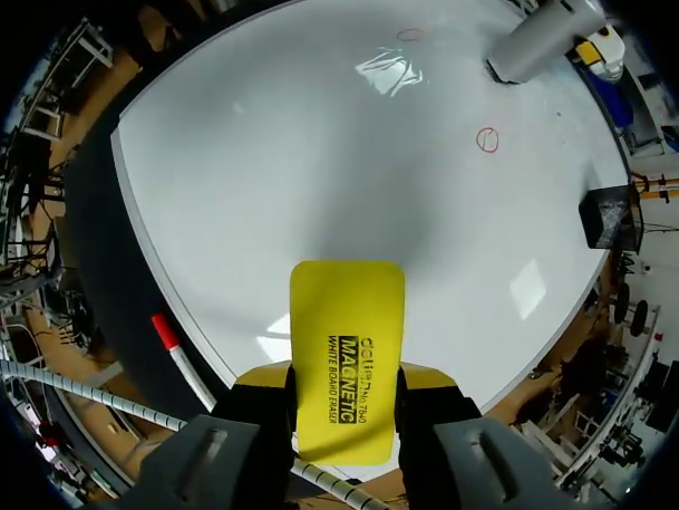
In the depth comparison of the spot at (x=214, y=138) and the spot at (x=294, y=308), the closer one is the spot at (x=294, y=308).
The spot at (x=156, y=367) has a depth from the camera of 18.2 cm.
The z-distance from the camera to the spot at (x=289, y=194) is 18.3 cm.
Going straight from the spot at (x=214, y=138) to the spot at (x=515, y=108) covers 34.2 cm.
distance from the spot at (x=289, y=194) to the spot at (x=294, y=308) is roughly 11.9 cm
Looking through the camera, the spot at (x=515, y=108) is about 18.7 cm away.
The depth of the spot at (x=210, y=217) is 18.1 cm.
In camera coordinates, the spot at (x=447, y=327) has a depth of 19.1 cm.
